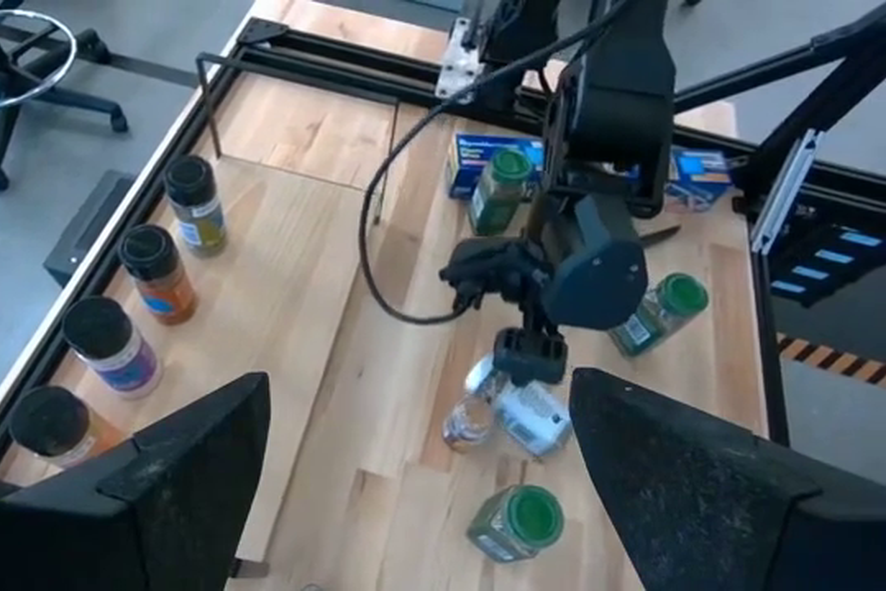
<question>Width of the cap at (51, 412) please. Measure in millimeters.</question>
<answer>Maybe 48 millimeters.</answer>
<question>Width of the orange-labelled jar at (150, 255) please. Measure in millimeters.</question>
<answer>Maybe 40 millimeters.</answer>
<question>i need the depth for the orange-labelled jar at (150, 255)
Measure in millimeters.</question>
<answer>The orange-labelled jar at (150, 255) sits about 430 millimeters away.</answer>
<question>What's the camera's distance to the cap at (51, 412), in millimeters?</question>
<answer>Close to 357 millimeters.</answer>
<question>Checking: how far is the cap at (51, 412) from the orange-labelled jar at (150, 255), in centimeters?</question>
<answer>Just about 13.9 centimeters.</answer>
